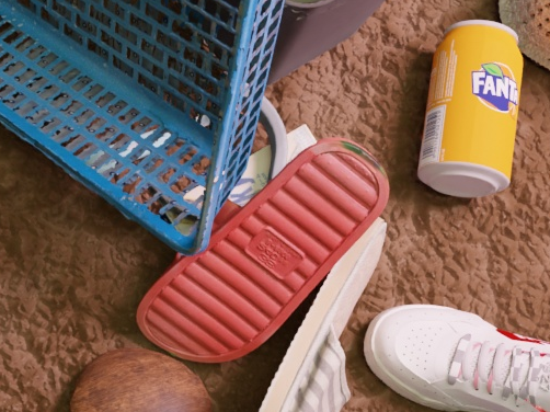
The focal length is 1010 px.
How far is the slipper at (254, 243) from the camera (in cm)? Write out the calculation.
Edges: (168, 353), (369, 152)
Actual size across the line of sight: about 22.2 cm
Size in pixels = sqrt((369 - 168)^2 + (353 - 152)^2) = 284 px
Depth = focal length * actual size / size in pixels = 1010 * 22.2 / 284 = 79.0 cm
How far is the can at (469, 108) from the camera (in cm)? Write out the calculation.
Edges: (482, 19), (460, 198)
Actual size across the line of sight: about 15.9 cm
Size in pixels = sqrt((482 - 460)^2 + (198 - 19)^2) = 180 px
Depth = focal length * actual size / size in pixels = 1010 * 15.9 / 180 = 89.2 cm
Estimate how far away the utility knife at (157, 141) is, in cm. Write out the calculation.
Edges: (86, 158), (206, 155)
Actual size across the line of sight: about 10.5 cm
Size in pixels = sqrt((206 - 86)^2 + (158 - 155)^2) = 120 px
Depth = focal length * actual size / size in pixels = 1010 * 10.5 / 120 = 88.4 cm
